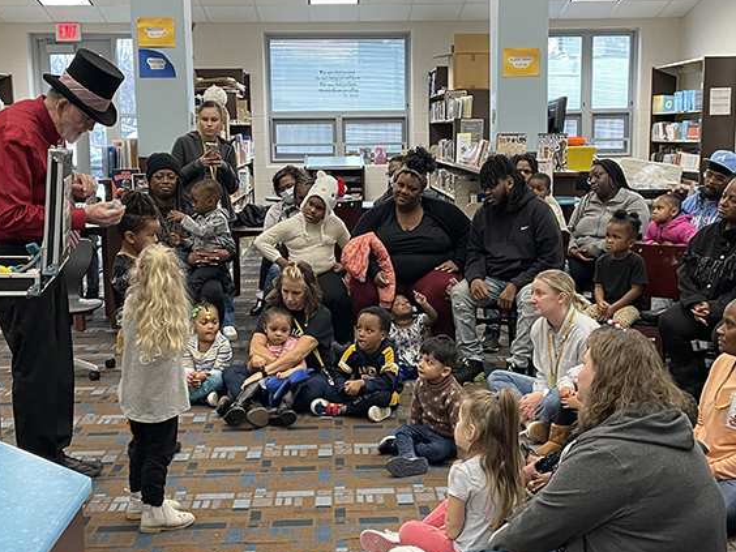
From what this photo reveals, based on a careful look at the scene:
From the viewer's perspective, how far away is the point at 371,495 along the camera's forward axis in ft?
11.0

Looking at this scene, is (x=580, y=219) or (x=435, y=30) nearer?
(x=580, y=219)

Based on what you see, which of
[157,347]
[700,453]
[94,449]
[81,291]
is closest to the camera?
[700,453]

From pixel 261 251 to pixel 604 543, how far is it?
152 inches

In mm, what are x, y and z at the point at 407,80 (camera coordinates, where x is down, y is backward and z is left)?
(-2935, -12840, -598)

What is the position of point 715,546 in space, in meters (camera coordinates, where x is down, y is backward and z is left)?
(0.60, -1.90, -0.78)

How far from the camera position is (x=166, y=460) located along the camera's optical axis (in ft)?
9.79

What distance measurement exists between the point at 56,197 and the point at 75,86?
0.56 meters

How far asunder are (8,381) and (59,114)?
8.40 ft

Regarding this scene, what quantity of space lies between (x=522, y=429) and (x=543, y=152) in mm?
3305

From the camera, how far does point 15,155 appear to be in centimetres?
299

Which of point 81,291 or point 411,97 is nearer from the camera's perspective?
point 81,291

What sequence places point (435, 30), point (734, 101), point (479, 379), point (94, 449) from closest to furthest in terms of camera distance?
point (94, 449) < point (479, 379) < point (734, 101) < point (435, 30)

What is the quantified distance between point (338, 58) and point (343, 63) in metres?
0.11

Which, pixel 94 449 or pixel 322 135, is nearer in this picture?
pixel 94 449

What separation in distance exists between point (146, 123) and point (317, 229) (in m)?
2.00

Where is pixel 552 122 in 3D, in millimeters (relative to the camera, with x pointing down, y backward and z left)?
(-1529, -8479, -1834)

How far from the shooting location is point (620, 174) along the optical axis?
563 cm

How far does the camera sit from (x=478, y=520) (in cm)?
252

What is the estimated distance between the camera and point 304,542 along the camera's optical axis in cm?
296

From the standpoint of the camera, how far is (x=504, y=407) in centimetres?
255

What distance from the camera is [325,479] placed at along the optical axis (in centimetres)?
352

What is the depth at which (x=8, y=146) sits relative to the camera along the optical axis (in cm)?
298
